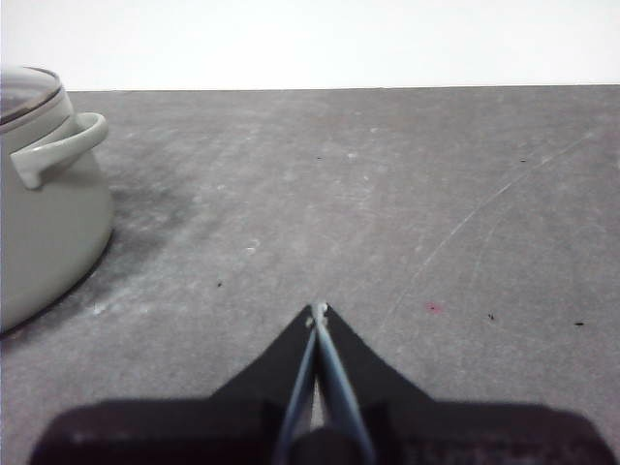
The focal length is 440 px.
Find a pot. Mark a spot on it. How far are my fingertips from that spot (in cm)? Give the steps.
Where the fingertips would meet: at (317, 315), depth ≈ 13.4 cm
Pot: at (56, 201), depth ≈ 29.3 cm
Ahead = object depth - fingertip depth = 29.3 - 13.4 = 15.9 cm
Right of the fingertips ≈ -17.4 cm
Down from the fingertips ≈ -4.6 cm
Straight-line distance = sqrt(ahead^2 + right^2 + down^2) = sqrt(15.9^2 + (-17.4)^2 + (-4.6)^2) = 24.0 cm
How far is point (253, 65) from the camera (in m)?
0.76
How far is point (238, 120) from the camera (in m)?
0.64
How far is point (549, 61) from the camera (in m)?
0.66
